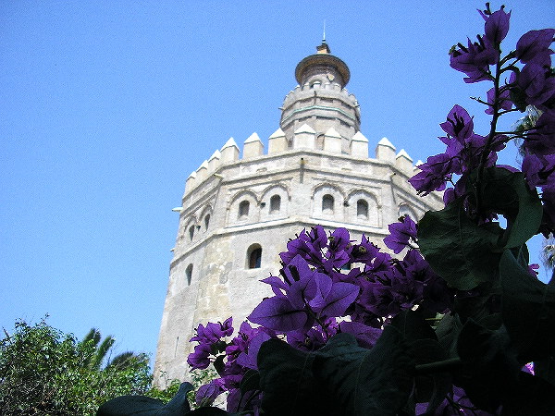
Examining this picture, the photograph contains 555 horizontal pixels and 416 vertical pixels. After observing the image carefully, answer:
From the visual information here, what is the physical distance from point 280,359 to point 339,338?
0.10 metres

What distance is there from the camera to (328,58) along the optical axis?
69.0 feet

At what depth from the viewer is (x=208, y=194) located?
16.2m

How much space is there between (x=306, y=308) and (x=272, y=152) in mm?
14852

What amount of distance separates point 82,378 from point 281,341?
11.5 metres

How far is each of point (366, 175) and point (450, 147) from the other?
14.4m

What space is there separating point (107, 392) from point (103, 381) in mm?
368

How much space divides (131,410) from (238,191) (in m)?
14.8

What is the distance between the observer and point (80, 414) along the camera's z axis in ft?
32.3

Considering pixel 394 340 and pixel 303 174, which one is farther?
pixel 303 174

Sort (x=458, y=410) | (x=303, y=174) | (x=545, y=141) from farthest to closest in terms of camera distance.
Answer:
1. (x=303, y=174)
2. (x=545, y=141)
3. (x=458, y=410)

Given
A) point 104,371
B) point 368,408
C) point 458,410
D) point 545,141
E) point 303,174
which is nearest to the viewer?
point 368,408

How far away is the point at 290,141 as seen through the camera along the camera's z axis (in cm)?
1878

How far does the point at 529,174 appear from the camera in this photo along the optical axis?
972 mm

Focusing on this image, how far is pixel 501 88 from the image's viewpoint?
871 mm

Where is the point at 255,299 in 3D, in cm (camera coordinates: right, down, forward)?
(-56, 234, 1305)

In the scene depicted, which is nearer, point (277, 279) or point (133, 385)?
point (277, 279)

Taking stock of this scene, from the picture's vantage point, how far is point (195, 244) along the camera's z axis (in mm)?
15500

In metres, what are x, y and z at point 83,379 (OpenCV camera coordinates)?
(-4.15, 3.67, 10.90)

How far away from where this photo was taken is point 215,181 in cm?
1603

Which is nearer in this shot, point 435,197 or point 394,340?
point 394,340

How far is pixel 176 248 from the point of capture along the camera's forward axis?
16688 mm

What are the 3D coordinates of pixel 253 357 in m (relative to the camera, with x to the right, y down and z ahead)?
(-0.04, 0.28, 0.96)
